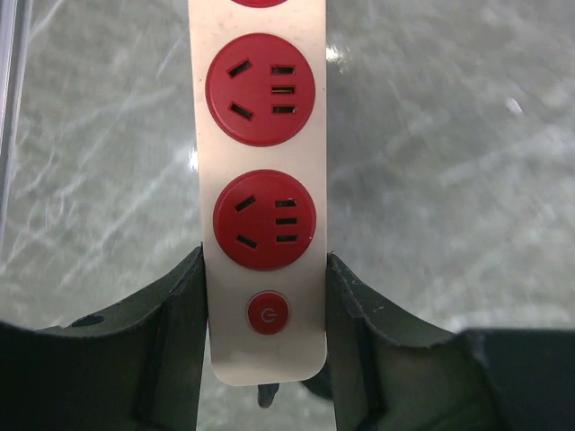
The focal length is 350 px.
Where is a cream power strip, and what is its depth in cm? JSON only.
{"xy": [258, 49], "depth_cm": 10.8}
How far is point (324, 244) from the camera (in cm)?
12.9
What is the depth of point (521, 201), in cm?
25.6
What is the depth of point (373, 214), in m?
0.269
